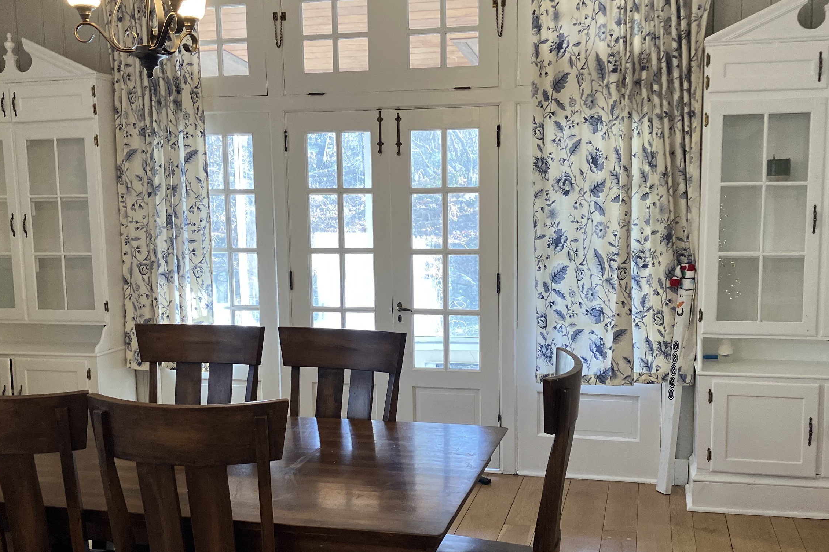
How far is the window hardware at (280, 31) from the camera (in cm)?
510.0
